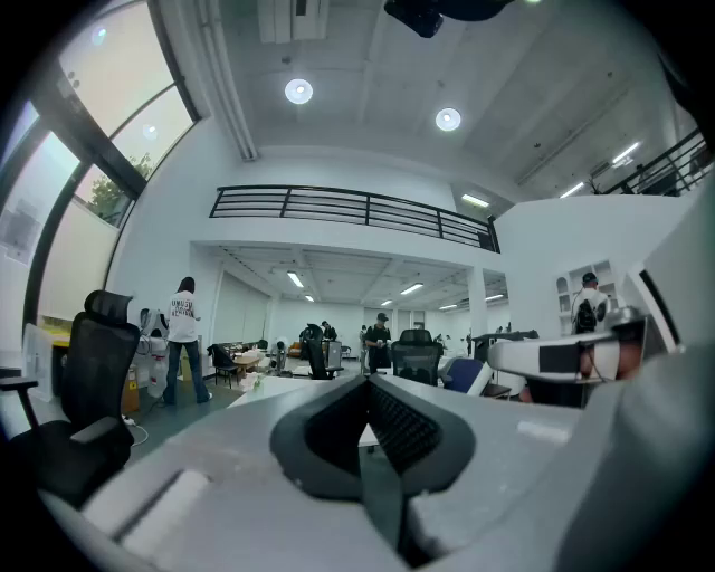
camera to point (502, 255) distance pls
a. 312 cm
b. 566 cm
-> a. 312 cm
checking depth order, point (334, 354) or point (440, 203) nearer the camera?
a. point (334, 354)
b. point (440, 203)
-> b. point (440, 203)
please estimate depth for point (240, 153)
a. 277 cm
b. 148 cm
-> a. 277 cm
Depth to point (227, 218), please.
a. 91 cm
b. 234 cm
c. 146 cm
-> b. 234 cm
